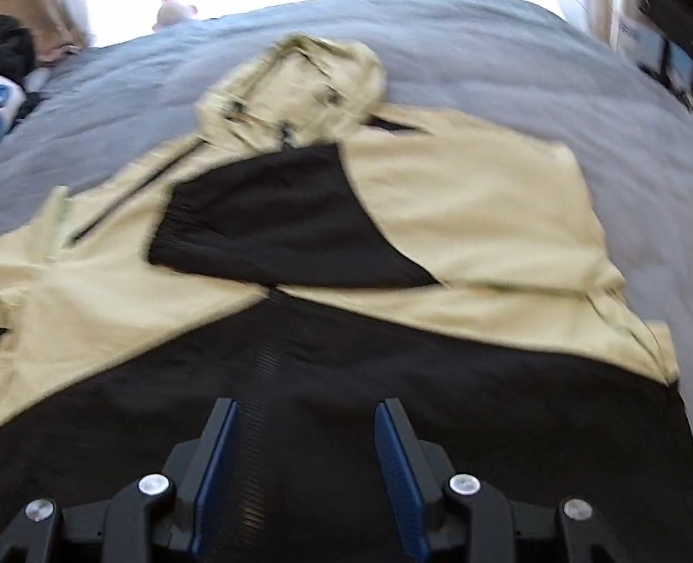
The spot at column 479, row 285 and the spot at column 203, row 359: distance in cm? Roughly is fine. Return JSON.

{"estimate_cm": 21}

is the camera less than 33 cm away from the spot at column 244, row 441
Return JSON.

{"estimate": true}

I'd like the distance from the camera to the spot at column 203, row 359. Report lengths in cm. Roughly is fine. Return JSON.

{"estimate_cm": 26}

I want to know how far the spot at column 277, row 313 is from the camera. Report lengths in cm. Roughly is fine. Return JSON.

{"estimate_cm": 28}

Which of the spot at column 286, row 374 or the spot at column 571, row 126 is the shorter distance from the camera? Return JSON.

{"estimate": "spot at column 286, row 374"}

